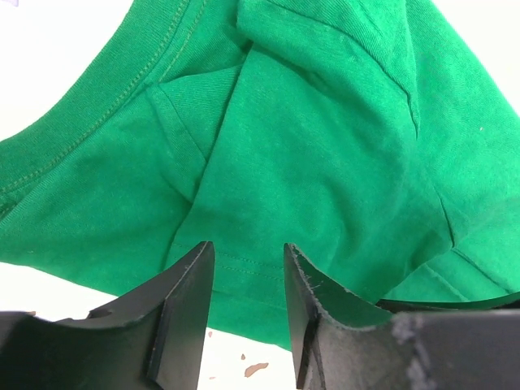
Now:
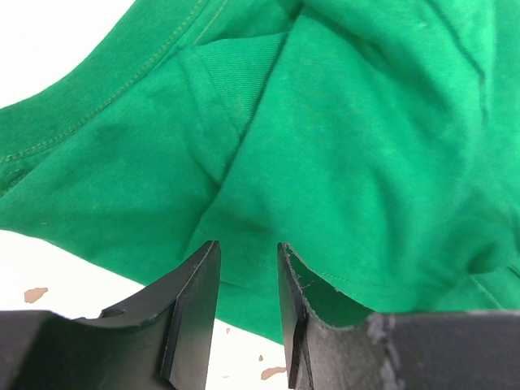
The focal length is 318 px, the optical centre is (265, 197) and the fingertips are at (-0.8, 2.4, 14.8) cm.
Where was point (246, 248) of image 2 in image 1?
[219, 255]
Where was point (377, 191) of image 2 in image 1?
[331, 196]
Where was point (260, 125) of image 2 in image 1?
[222, 147]
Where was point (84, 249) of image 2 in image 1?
[70, 272]
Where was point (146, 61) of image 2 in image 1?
[117, 98]
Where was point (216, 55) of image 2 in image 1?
[180, 90]
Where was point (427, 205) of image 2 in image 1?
[375, 206]
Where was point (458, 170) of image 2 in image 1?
[397, 174]
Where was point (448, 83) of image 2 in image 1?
[380, 103]
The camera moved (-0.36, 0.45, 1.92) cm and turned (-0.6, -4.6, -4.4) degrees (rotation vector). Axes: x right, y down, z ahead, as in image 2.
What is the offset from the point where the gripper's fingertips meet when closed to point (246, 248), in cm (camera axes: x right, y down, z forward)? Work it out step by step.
In image 1: (219, 255)
Lens distortion: small
With the camera's turn undone = (219, 255) rotated by (0.6, 4.6, 4.4) degrees = (241, 248)
Parallax in x = 241 - 246 = -5 px, too small to triangulate
Depth by eye: about 16.4 cm
Right of the camera = (x - centre x) * depth / focal length = (246 - 265) * 16.4 / 318 = -1.0 cm
Down from the camera = (y - centre y) * depth / focal length = (248 - 197) * 16.4 / 318 = 2.6 cm
Offset = (right, down, depth) - fingertips = (-1.0, 2.6, 16.4) - (-0.8, 2.4, 14.8) = (-0.2, 0.2, 1.6) cm
Between the fingers? maybe
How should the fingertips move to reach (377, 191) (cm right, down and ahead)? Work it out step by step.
In image 1: (331, 196)
Lens distortion: small
With the camera's turn undone = (331, 196) rotated by (0.6, 4.6, 4.4) degrees = (358, 199)
Parallax in x = 358 - 377 = -19 px
Pixels from centre = 358 - 265 = 93 px
Depth = (focal length * move right - pixels from centre * move ahead) / parallax = (318 * (-0.36) - 93 * 1.92) / (-19) = (-114.48 - 178.56) / (-19) = -293.04 / (-19) = 15.4 cm
Right of the camera = (x - centre x) * depth / focal length = (377 - 265) * 15.4 / 318 = 5.4 cm
Down from the camera = (y - centre y) * depth / focal length = (191 - 197) * 15.4 / 318 = -0.3 cm
Offset = (right, down, depth) - fingertips = (5.4, -0.3, 15.4) - (-0.8, 2.4, 14.8) = (6.2, -2.7, 0.6) cm
Between the fingers? no
